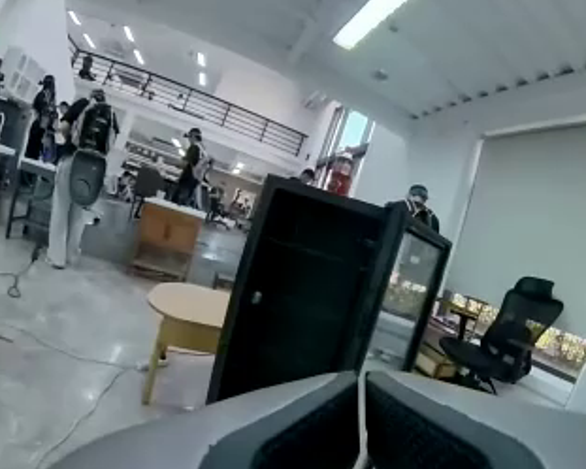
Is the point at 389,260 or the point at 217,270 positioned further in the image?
the point at 217,270

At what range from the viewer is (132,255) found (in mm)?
2950

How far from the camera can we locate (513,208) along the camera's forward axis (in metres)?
2.145

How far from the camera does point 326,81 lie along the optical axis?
3.325 metres

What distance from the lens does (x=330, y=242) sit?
0.831 meters

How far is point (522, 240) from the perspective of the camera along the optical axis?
200.5 centimetres

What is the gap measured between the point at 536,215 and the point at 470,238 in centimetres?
74.9

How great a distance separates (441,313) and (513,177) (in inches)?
61.62

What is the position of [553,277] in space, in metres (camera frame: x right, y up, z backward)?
(2.072, -0.370, -1.678)

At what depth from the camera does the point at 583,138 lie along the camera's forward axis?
154.0cm

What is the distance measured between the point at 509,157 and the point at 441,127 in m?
1.063

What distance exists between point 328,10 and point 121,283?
307.8cm

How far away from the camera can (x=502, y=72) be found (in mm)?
2016

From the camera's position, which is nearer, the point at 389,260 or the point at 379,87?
the point at 389,260

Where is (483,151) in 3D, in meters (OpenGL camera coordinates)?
(2.045, 0.939, -2.586)

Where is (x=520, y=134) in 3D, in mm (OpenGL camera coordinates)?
(2209, 1030, -2147)

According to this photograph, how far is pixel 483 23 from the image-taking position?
63.76 inches

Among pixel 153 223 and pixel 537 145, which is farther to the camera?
pixel 153 223

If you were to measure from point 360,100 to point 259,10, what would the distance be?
1.651 meters

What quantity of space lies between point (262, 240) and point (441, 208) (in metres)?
2.746

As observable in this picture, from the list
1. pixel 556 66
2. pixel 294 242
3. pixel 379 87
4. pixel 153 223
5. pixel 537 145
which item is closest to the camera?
pixel 294 242

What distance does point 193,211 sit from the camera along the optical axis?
9.583 ft

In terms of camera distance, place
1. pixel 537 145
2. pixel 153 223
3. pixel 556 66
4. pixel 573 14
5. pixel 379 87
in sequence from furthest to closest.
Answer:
pixel 379 87, pixel 153 223, pixel 537 145, pixel 556 66, pixel 573 14
